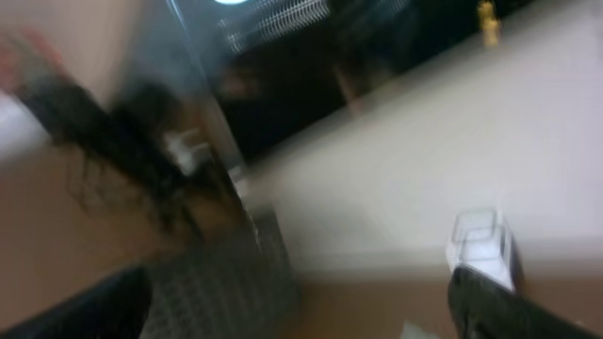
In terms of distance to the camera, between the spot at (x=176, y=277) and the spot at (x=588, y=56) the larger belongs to the spot at (x=176, y=277).
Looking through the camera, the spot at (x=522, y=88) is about 50.5 cm away.
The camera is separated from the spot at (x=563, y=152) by 49.4 cm.
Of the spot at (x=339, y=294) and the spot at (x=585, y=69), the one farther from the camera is the spot at (x=339, y=294).
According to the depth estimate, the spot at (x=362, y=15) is 65.4 cm from the camera.
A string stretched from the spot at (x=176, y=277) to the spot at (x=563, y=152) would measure 72.0 cm.
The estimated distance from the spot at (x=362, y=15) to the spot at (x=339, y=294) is 63.1 cm.
